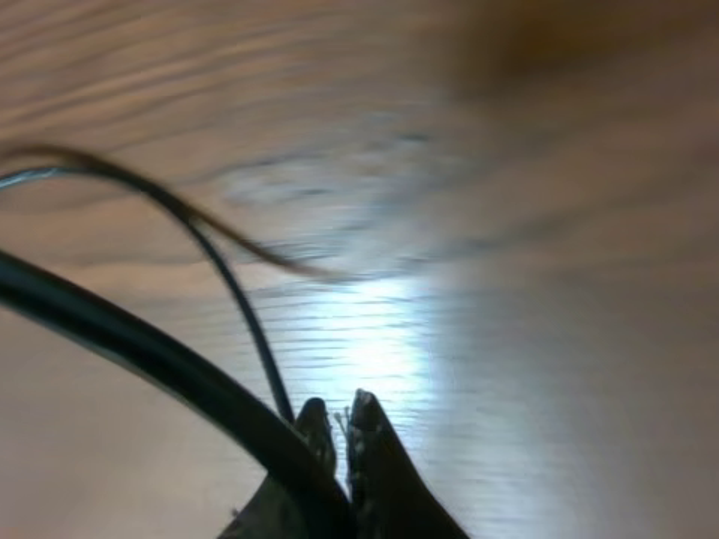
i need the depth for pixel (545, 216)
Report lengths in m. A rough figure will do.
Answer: Roughly 0.15m
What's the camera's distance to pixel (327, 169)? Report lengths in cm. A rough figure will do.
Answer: Roughly 16cm
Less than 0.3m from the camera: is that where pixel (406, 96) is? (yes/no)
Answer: Yes
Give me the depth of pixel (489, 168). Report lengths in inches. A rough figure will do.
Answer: Roughly 6in
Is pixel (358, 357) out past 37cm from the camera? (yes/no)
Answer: No
